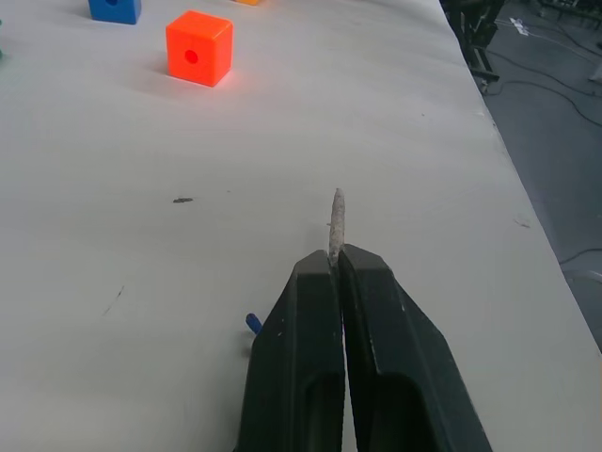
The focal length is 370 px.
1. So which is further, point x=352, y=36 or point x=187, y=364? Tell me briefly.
Point x=352, y=36 lies farther out.
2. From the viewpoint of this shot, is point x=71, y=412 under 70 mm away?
no
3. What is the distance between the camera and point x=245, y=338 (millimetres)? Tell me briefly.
Point x=245, y=338 sits about 113 mm away.
